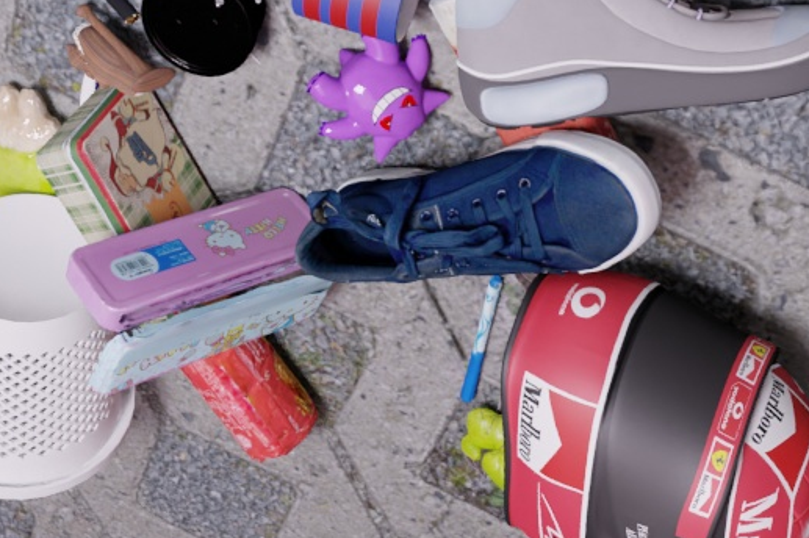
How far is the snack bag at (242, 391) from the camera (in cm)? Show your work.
Opposite edges: (214, 354), (290, 451)
Physical span parallel to the image plane ≈ 10.8 cm
Span in the image = √((290 - 214)² + (451 - 354)²) = 123 px
Focal length ≈ 1440 px
Depth = focal length × physical span / span in the image = 1440 × 10.8 / 123 = 126.4 cm
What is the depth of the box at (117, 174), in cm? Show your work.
Opposite edges: (94, 91), (168, 221)
Physical span parallel to the image plane ≈ 12.0 cm
Span in the image = √((168 - 94)² + (221 - 91)²) = 150 px
Depth = focal length × physical span / span in the image = 1440 × 12.0 / 150 = 115.2 cm
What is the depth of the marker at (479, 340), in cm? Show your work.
Opposite edges: (497, 275), (465, 403)
Physical span parallel to the image plane ≈ 10.9 cm
Span in the image = √((497 - 465)² + (403 - 275)²) = 132 px
Depth = focal length × physical span / span in the image = 1440 × 10.9 / 132 = 118.9 cm
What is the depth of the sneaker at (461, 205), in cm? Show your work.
Opposite edges: (309, 212), (659, 194)
Physical span parallel to the image plane ≈ 24.8 cm
Span in the image = √((659 - 309)² + (212 - 194)²) = 350 px
Depth = focal length × physical span / span in the image = 1440 × 24.8 / 350 = 102.0 cm
